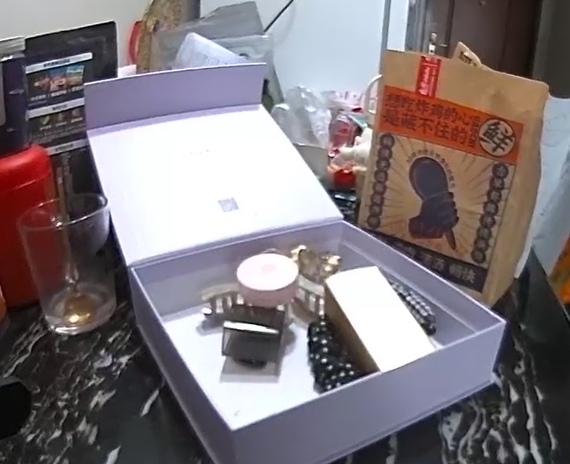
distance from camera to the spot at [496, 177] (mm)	412
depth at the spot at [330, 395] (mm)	269
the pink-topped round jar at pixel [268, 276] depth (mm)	398
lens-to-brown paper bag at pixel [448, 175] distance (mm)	444
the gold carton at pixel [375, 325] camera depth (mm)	336
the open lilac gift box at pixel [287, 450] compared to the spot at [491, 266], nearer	open lilac gift box at pixel [287, 450]
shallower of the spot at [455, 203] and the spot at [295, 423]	spot at [295, 423]
